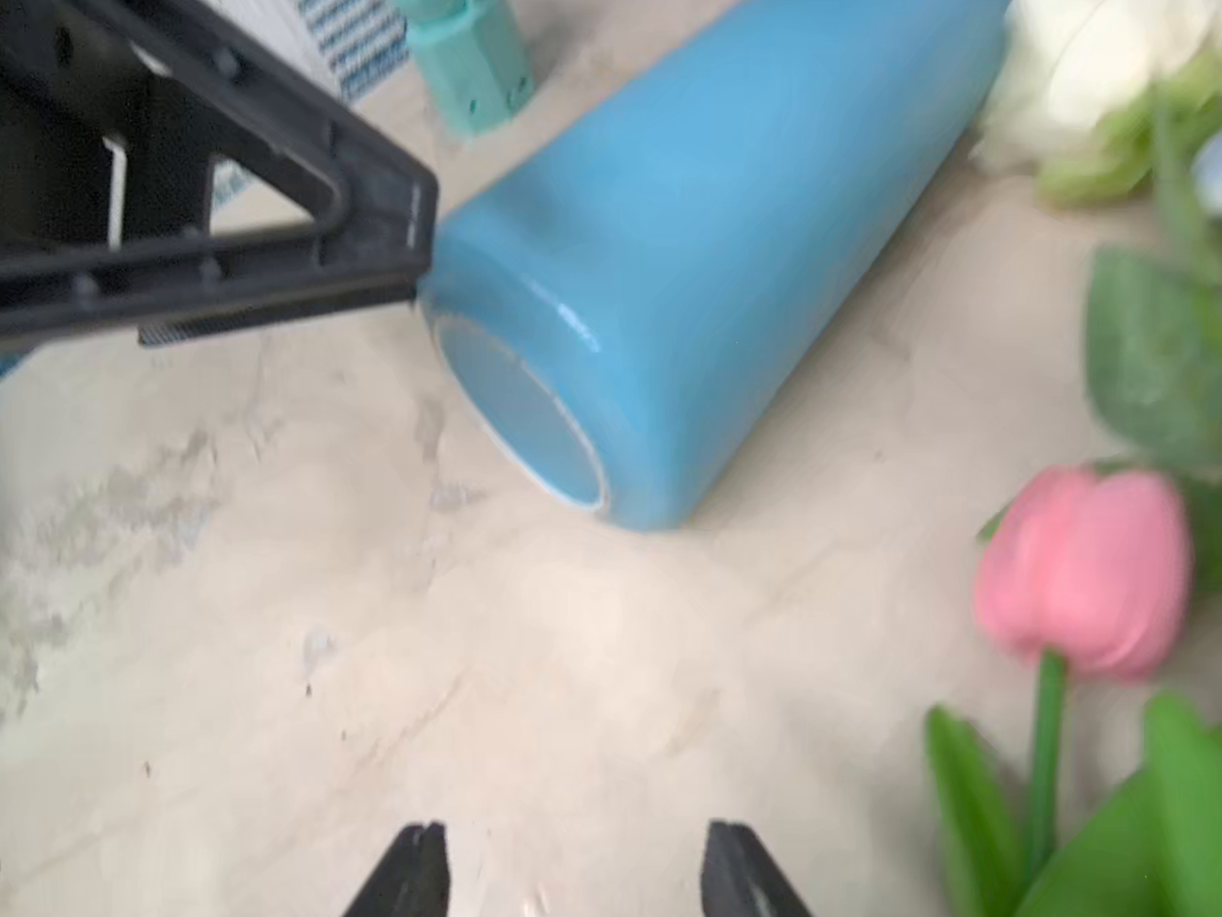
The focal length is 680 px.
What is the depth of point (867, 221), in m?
0.196
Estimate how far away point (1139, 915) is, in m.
0.118
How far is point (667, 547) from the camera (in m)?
0.216
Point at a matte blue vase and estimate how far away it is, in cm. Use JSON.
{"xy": [639, 281], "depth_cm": 16.0}
